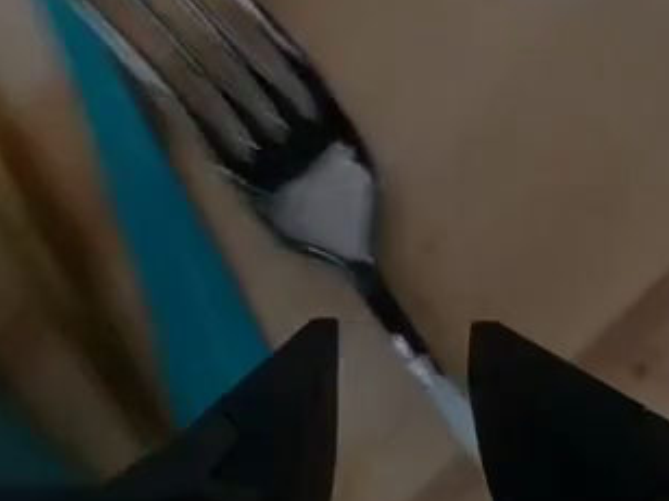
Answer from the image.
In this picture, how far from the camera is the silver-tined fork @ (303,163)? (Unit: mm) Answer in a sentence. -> Its depth is about 108 mm.
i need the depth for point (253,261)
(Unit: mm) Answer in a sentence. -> The camera is 115 mm from point (253,261).
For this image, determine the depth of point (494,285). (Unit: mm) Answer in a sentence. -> It's about 112 mm away.
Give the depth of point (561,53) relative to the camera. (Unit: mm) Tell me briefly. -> Roughly 101 mm.
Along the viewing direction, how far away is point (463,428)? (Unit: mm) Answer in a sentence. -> The camera is 121 mm from point (463,428).
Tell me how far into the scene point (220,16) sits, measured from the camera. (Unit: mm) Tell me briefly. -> Close to 103 mm.
